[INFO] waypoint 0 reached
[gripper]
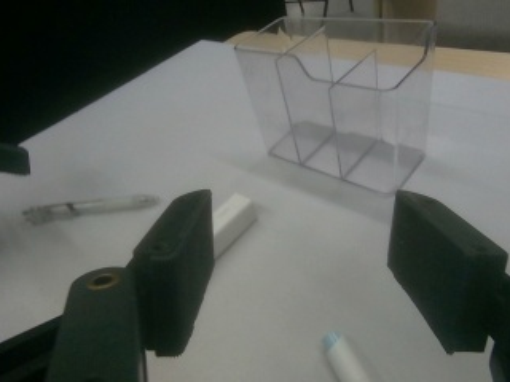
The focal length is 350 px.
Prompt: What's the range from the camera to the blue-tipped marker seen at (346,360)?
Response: About 6.6 inches.

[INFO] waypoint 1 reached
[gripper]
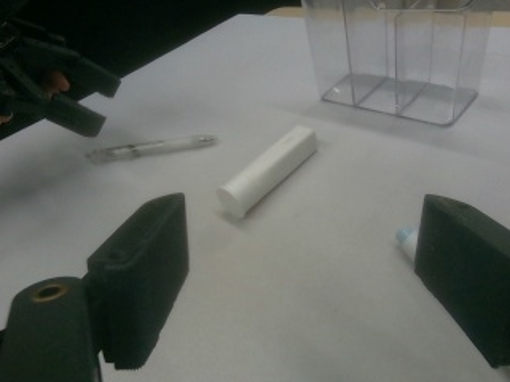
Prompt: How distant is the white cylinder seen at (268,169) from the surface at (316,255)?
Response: About 2.9 inches.

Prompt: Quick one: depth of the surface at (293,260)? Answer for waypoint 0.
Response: About 9.1 inches.

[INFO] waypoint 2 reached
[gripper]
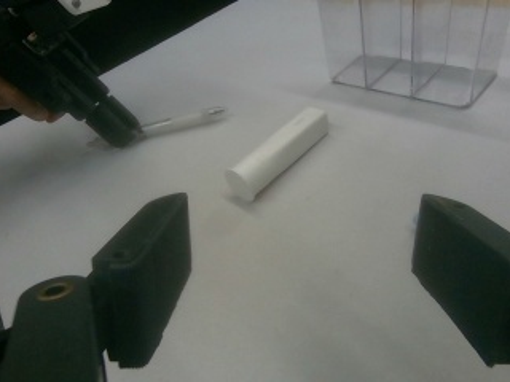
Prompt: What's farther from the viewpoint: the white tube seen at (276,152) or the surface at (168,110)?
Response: The surface at (168,110).

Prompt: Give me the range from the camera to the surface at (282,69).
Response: About 14.7 inches.

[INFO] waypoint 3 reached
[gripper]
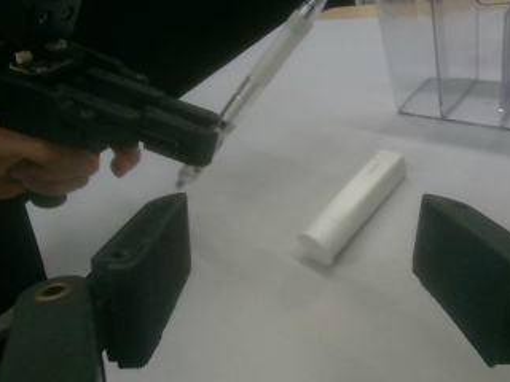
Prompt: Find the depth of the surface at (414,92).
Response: About 10.4 inches.

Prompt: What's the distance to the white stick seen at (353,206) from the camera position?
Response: About 8.2 inches.

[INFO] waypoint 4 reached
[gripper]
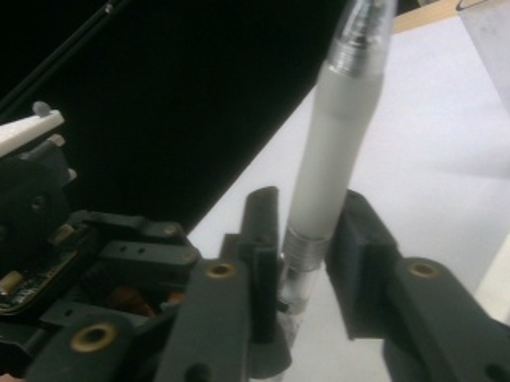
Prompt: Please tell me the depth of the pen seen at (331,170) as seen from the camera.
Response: About 2.5 inches.

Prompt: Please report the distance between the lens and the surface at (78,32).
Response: About 39.4 inches.

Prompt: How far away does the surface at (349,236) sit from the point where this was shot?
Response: About 3.0 inches.

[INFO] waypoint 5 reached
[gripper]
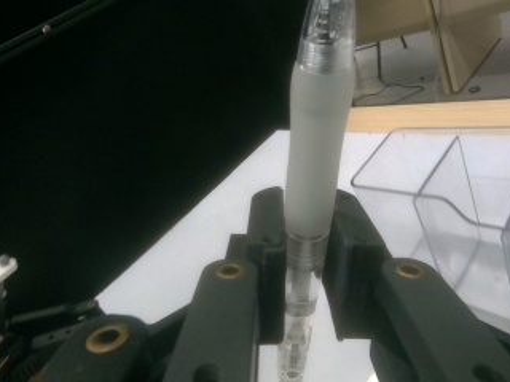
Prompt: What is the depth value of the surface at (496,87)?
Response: About 59.3 inches.

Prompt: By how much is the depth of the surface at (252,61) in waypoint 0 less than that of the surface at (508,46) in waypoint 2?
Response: 1.6 inches.

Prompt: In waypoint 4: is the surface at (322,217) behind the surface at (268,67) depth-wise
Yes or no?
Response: No.

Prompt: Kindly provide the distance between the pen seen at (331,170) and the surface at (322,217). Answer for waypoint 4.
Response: About 0.5 inches.

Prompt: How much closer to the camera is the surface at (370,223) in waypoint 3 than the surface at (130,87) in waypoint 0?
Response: 12.7 inches.

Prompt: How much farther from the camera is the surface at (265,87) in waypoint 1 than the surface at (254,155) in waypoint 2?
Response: 6.2 inches.

